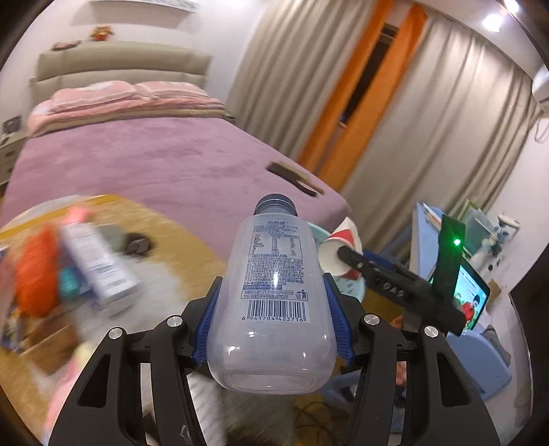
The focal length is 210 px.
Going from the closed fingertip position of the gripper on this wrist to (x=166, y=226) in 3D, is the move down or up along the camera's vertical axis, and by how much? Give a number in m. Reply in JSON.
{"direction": "up", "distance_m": 0.036}

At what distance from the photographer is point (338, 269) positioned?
263 millimetres

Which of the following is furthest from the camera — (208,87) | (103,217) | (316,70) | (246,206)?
(208,87)

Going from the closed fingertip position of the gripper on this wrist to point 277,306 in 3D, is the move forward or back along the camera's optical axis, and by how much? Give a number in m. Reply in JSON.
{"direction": "back", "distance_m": 0.048}

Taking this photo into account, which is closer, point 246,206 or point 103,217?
point 103,217

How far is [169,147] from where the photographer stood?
92.3 centimetres

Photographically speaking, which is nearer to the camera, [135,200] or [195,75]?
[135,200]

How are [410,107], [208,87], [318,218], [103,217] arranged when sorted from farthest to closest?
[208,87]
[410,107]
[318,218]
[103,217]

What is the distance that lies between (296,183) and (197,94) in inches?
49.95

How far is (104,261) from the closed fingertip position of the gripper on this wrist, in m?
0.198

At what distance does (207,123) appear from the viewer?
144.8 centimetres

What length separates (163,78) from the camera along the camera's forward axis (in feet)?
4.705

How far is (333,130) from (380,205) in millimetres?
788

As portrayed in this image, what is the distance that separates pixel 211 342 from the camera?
0.076 m

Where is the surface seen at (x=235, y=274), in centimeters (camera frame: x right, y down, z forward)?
(-1.9, 2.3, 10.1)

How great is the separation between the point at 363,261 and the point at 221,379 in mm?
199

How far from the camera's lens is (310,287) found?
93 mm

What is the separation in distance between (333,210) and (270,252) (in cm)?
105.9

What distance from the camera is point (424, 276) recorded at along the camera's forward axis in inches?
20.87

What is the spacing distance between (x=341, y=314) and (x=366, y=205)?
183.5cm

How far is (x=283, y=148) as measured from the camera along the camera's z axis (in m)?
2.017

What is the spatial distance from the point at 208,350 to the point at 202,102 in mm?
1918

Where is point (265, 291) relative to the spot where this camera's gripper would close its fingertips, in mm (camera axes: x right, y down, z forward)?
(-4, -7, -42)

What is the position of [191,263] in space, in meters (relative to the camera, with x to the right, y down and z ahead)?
(-0.115, 0.050, 0.274)

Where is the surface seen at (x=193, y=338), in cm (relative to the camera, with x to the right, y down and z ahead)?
(-3.2, 4.4, 7.1)

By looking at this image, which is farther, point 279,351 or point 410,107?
point 410,107

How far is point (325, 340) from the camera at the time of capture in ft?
0.244
